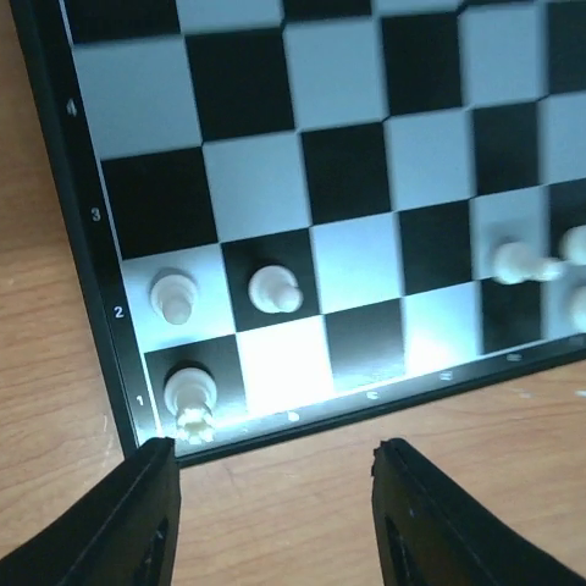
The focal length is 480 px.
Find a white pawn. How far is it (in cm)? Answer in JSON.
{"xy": [272, 287], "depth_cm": 15.8}
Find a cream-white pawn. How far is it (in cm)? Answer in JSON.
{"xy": [192, 391], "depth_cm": 15.9}
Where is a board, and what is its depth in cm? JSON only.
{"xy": [360, 145], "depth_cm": 16.2}
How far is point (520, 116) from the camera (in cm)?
17.3
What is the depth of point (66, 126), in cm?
14.1
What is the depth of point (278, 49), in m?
0.150
